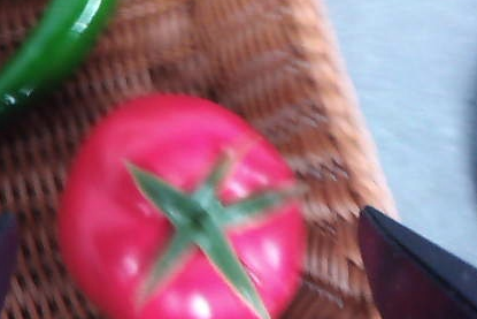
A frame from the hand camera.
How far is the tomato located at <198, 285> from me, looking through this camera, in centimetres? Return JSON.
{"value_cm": 15.0}
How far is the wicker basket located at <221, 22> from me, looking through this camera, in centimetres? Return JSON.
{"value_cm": 21.8}
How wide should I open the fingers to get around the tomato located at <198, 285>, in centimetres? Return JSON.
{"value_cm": 8.0}
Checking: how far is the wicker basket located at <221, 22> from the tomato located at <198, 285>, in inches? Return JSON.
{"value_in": 4.3}
